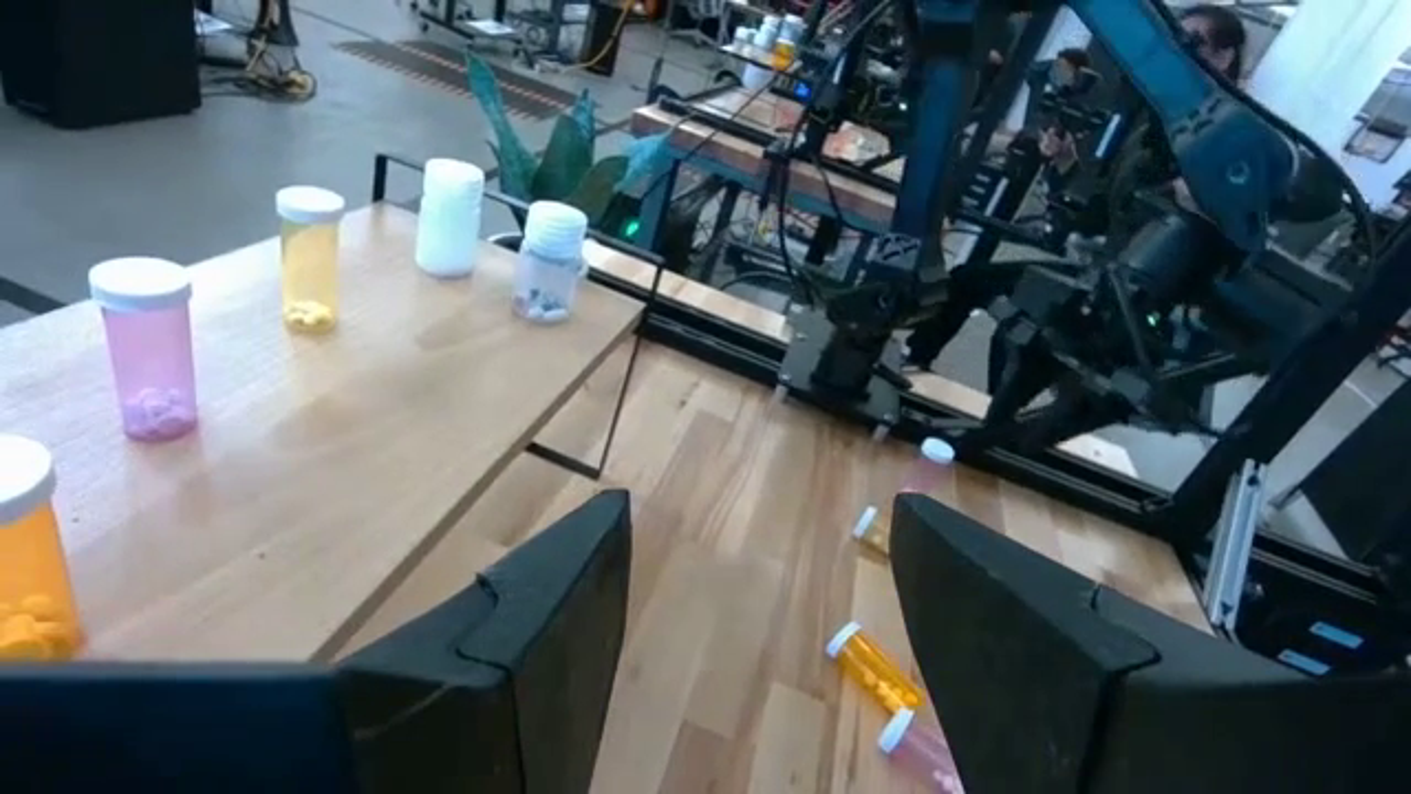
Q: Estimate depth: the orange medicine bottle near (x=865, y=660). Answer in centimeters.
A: 44.6 cm
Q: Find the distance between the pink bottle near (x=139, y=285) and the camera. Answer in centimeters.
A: 23.0 cm
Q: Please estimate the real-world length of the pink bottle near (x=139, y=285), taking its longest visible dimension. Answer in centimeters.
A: 6.5 cm
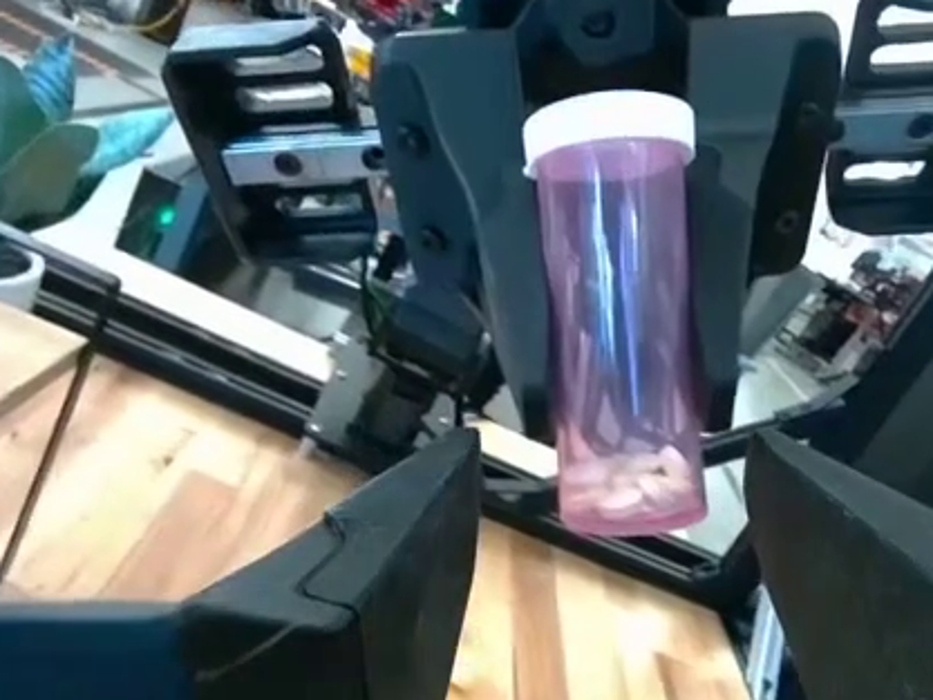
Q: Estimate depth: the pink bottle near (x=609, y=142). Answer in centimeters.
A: 10.6 cm
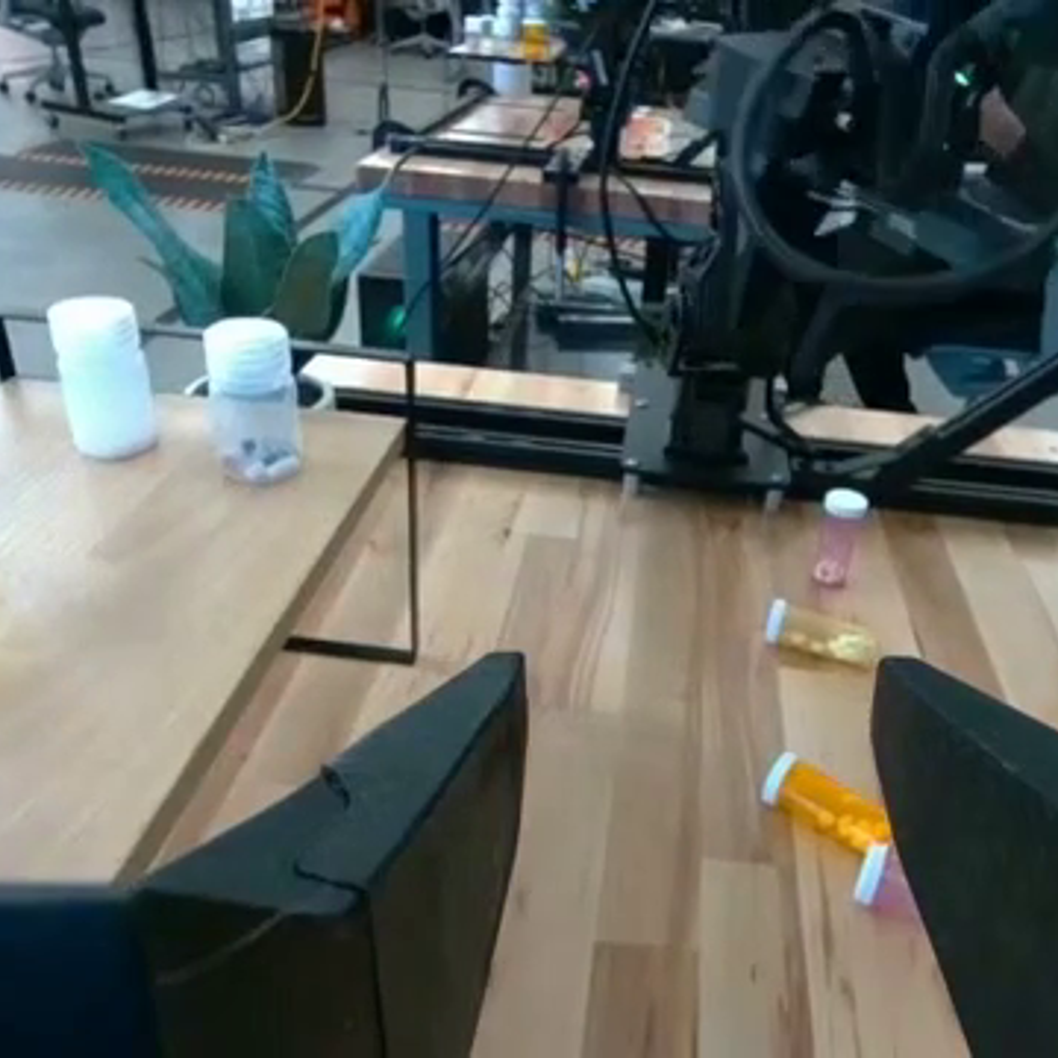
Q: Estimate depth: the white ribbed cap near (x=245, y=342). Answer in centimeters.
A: 37.6 cm
